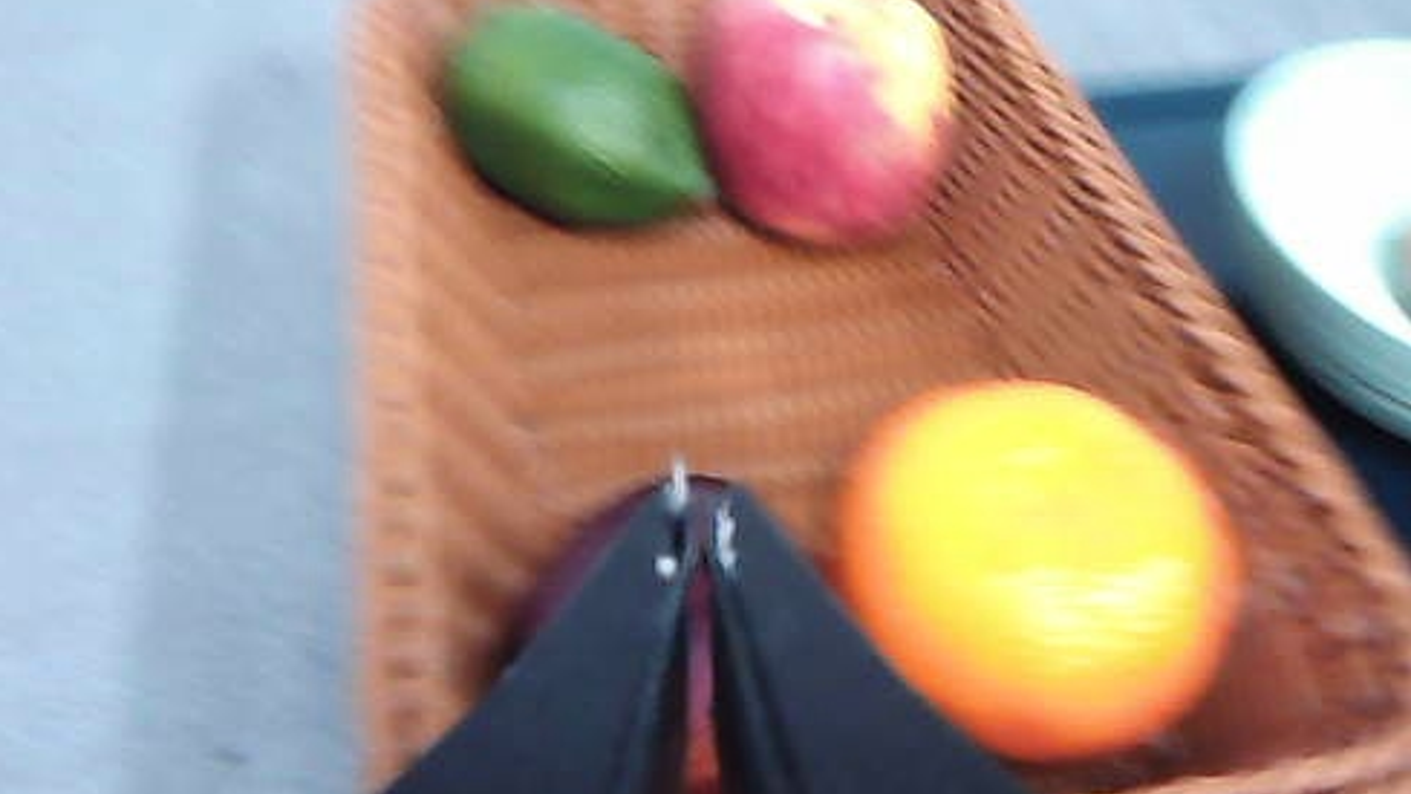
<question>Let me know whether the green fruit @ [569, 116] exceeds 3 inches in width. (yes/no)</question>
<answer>No.</answer>
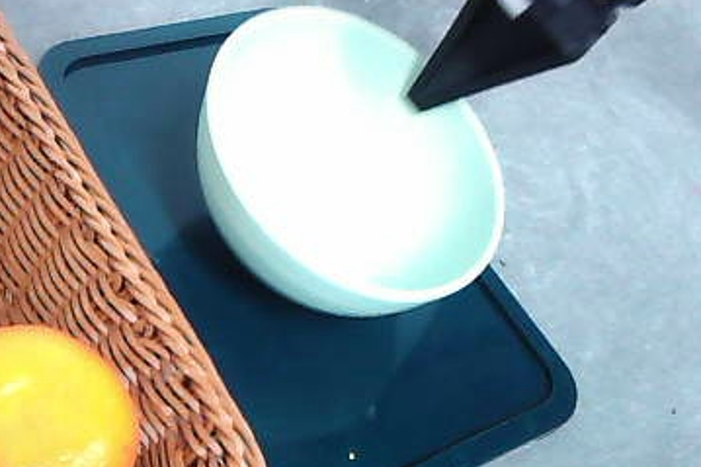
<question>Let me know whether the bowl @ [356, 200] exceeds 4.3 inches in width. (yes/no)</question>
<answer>Yes.</answer>
